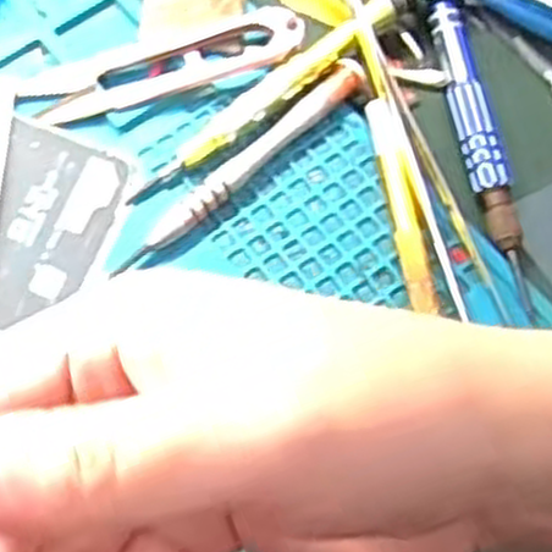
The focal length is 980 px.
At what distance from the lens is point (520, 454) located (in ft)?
0.657

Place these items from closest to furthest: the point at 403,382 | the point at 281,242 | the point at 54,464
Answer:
the point at 54,464 < the point at 403,382 < the point at 281,242

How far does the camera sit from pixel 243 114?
0.324 metres

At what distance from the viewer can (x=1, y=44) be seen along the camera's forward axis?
1.089 ft

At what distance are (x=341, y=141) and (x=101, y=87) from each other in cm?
8.3

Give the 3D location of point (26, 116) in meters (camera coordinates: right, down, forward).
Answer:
(-0.084, -0.054, 0.320)

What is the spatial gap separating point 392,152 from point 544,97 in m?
0.069

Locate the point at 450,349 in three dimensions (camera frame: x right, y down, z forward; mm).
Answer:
(33, 14, 201)

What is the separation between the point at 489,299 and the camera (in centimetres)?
31.1

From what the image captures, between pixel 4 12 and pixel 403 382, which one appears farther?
pixel 4 12

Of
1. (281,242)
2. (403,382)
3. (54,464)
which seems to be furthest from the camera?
(281,242)

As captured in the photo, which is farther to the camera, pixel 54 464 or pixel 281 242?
pixel 281 242

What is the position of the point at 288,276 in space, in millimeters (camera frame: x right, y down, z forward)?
(3, 0, 312)

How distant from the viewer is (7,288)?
298 mm

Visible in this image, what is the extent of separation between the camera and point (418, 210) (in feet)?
1.037

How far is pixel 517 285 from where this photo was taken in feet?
1.033

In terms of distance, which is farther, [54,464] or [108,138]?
[108,138]

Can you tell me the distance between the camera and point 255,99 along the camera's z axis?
0.327 m

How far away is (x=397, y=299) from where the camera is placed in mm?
310

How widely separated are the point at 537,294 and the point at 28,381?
175 millimetres

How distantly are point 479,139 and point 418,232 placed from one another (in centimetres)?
4.0

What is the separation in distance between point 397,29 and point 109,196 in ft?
0.391

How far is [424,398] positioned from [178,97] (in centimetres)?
18.1
